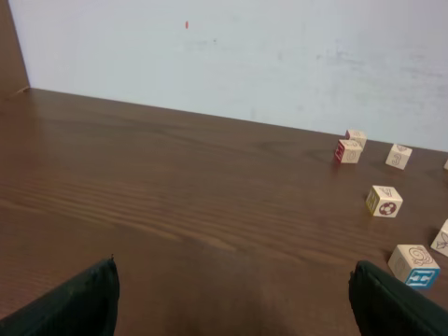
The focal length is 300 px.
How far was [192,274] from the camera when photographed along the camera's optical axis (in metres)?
0.29

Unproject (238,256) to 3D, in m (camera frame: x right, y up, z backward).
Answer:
(0.015, -0.092, -0.313)

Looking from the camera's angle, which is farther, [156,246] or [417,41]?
[417,41]

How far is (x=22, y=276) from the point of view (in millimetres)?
275

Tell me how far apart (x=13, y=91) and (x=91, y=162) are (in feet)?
1.07

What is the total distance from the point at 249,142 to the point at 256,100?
0.10 meters

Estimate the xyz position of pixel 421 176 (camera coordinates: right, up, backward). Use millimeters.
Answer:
(325, -15, -483)

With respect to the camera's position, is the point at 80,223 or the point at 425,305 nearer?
the point at 425,305

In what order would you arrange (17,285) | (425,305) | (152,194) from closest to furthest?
(425,305) < (17,285) < (152,194)

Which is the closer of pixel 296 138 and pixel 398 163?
pixel 398 163

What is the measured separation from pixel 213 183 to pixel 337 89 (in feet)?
1.00

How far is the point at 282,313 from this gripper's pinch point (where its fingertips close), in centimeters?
19.7

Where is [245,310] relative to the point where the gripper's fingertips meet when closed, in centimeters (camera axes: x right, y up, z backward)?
(1.6, -9.0, -16.7)

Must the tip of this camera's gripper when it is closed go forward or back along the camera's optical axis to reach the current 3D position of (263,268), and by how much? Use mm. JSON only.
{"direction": "forward", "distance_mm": 207}

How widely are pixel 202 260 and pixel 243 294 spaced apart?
2.10 inches

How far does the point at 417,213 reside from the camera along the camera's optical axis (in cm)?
39.9

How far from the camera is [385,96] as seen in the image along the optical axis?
537mm

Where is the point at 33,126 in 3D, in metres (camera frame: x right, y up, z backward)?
(-0.321, 0.070, -0.522)

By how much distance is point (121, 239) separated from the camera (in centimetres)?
32.2

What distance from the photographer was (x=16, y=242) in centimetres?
30.7

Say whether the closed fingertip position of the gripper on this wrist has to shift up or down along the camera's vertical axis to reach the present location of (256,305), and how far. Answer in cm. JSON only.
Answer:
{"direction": "down", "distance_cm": 8.8}

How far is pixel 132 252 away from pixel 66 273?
0.197 feet

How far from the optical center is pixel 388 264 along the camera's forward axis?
31.8 centimetres

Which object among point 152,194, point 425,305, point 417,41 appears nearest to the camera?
point 425,305

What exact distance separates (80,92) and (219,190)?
1.402 ft

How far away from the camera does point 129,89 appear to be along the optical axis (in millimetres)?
625

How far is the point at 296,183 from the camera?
0.44 meters
